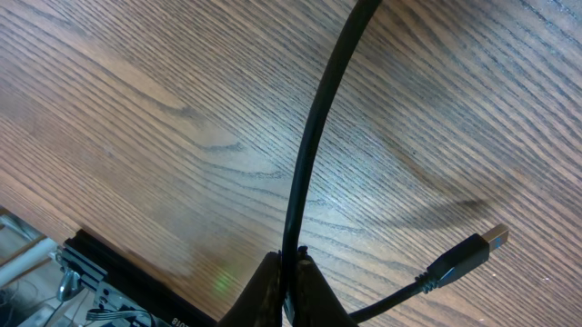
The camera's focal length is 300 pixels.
hey which is further back, point 178,116 or point 363,146
1) point 178,116
2) point 363,146
=> 1
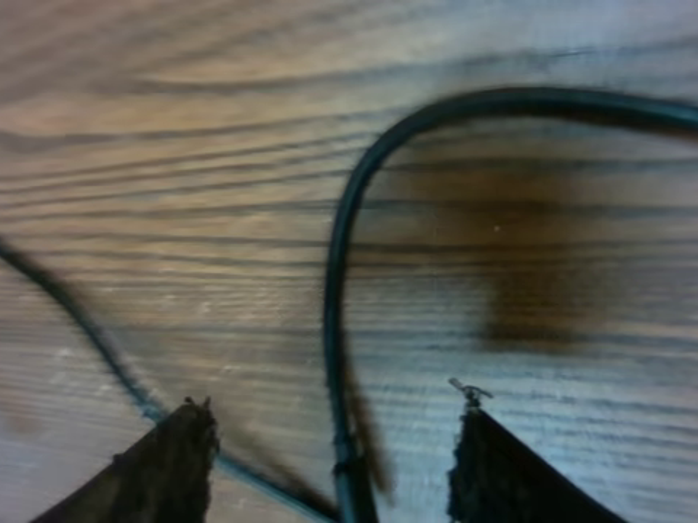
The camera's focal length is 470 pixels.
hey which is further back, point 448,236 or point 156,236
1) point 156,236
2) point 448,236
=> 1
